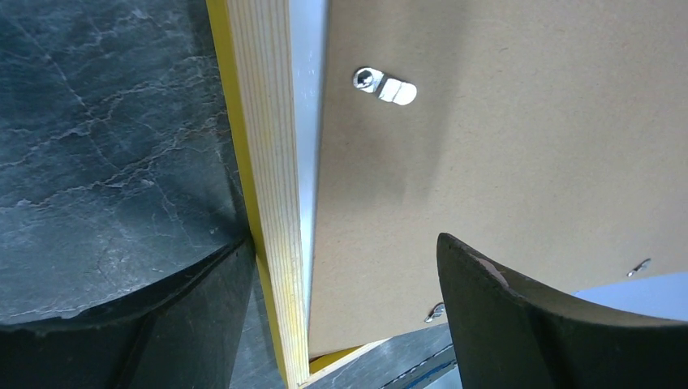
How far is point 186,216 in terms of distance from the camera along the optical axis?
126 millimetres

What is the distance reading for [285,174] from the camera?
124 millimetres

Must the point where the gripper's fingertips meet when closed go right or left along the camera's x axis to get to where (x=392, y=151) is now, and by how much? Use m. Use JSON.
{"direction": "right", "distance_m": 0.019}

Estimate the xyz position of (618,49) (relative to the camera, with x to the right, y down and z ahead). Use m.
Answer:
(0.118, -0.064, 0.153)

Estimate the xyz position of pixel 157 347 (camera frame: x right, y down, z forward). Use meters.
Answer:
(-0.040, 0.031, 0.071)

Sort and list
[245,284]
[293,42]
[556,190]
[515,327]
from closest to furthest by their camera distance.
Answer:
1. [515,327]
2. [293,42]
3. [245,284]
4. [556,190]

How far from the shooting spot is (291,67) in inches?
4.04

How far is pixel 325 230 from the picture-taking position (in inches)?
6.25

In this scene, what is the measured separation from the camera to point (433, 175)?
160 mm

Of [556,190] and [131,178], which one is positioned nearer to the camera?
[131,178]

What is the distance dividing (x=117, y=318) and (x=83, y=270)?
72 millimetres

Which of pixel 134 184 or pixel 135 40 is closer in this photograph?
pixel 135 40

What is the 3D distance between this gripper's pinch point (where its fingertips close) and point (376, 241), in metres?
0.032

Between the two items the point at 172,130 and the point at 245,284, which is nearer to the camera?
the point at 172,130

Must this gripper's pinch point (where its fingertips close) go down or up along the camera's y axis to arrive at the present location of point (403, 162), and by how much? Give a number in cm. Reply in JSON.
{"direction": "up", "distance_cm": 3.3}

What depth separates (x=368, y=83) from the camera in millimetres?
120

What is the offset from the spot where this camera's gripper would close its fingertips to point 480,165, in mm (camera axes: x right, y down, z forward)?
(64, -33, 18)

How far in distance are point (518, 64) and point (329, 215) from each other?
0.098 m

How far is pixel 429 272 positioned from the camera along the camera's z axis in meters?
0.215

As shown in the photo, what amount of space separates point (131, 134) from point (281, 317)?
0.370ft

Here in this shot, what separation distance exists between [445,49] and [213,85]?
0.079m

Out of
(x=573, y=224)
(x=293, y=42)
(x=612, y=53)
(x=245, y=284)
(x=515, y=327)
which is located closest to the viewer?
(x=515, y=327)

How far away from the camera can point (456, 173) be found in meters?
0.164

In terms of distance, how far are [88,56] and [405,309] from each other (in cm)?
21.2

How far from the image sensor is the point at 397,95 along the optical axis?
0.126 metres

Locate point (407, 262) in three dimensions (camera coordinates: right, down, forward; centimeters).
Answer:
(3.3, 3.8, 19.8)

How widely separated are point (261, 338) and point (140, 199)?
0.411 ft
